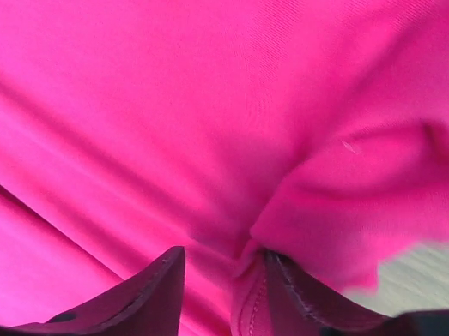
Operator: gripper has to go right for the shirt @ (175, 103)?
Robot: No.
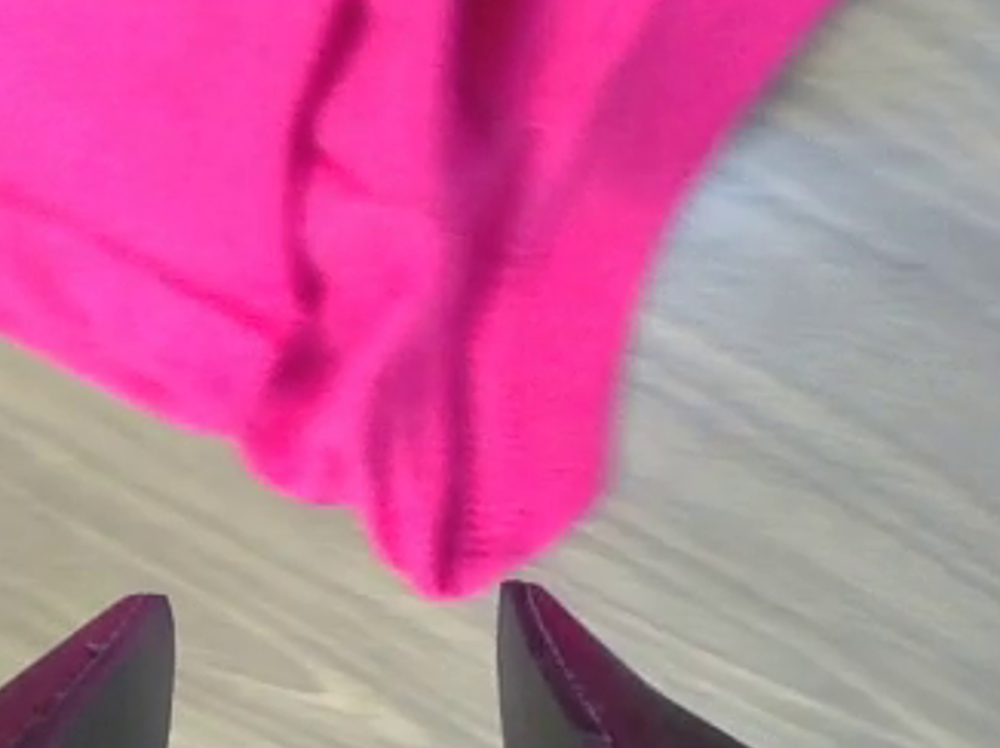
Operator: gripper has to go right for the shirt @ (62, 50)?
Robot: No.
